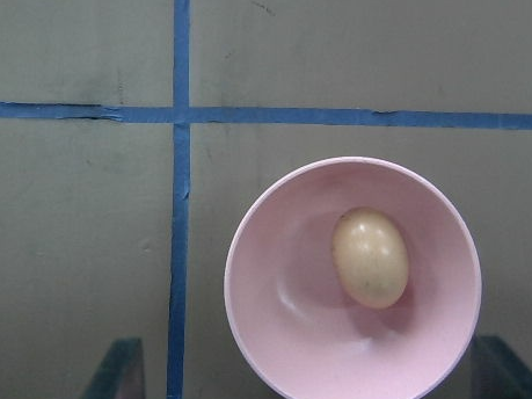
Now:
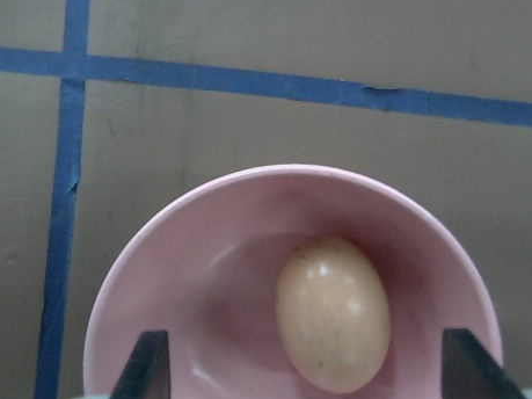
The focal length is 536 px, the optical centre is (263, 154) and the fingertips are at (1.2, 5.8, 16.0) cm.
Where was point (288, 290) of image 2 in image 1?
[341, 241]
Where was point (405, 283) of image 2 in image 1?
[414, 233]
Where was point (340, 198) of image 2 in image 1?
[368, 180]
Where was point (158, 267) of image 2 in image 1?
[258, 237]
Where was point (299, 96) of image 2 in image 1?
[331, 122]
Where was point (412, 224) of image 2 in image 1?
[415, 188]
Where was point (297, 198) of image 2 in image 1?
[339, 184]
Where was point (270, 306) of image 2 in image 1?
[328, 257]
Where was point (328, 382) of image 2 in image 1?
[371, 299]
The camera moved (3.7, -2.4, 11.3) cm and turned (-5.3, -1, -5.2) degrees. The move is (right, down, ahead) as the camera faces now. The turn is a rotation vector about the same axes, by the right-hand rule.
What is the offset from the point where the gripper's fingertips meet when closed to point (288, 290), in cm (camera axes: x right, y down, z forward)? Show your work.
Same point in image 1: (341, 241)
Lens distortion: small
Corrected for the turn = (341, 241) rotated by (5.3, 1, 5.2) degrees = (344, 198)
Shift in y = 198 − 290 = -92 px
Pixels from centre = 198 − 154 = 44 px
Depth = (focal length × move down − pixels from centre × move ahead) ÷ shift = (536 × (-2.4) − 44 × 11.3) ÷ (-92) = (-1286.4 − 497.2) ÷ (-92) = -1783.6 ÷ (-92) = 19.4 cm
Right of the camera = (x − centre x) × depth ÷ focal length = (288 − 263) × 19.4 ÷ 536 = 0.9 cm
Down from the camera = (y − centre y) × depth ÷ focal length = (290 − 154) × 19.4 ÷ 536 = 4.9 cm
From the fingertips = (right, down, depth) − fingertips = (0.9, 4.9, 19.4) − (1.2, 5.8, 16.0) = (-0.3, -0.9, 3.4) cm
Between the fingers? no
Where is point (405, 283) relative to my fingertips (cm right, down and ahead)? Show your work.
Same point in image 1: (414, 233)
Lens distortion: small
Corrected for the turn = (414, 233) rotated by (5.3, 1, 5.2) degrees = (417, 197)
Shift in y = 197 − 283 = -86 px
Pixels from centre = 197 − 154 = 43 px
Depth = (focal length × move down − pixels from centre × move ahead) ÷ shift = (536 × (-2.4) − 43 × 11.3) ÷ (-86) = (-1286.4 − 485.9) ÷ (-86) = -1772.3 ÷ (-86) = 20.6 cm
Right of the camera = (x − centre x) × depth ÷ focal length = (405 − 263) × 20.6 ÷ 536 = 5.5 cm
Down from the camera = (y − centre y) × depth ÷ focal length = (283 − 154) × 20.6 ÷ 536 = 5.0 cm
From the fingertips = (right, down, depth) − fingertips = (5.5, 5.0, 20.6) − (1.2, 5.8, 16.0) = (4.3, -0.8, 4.6) cm
Between the fingers? no
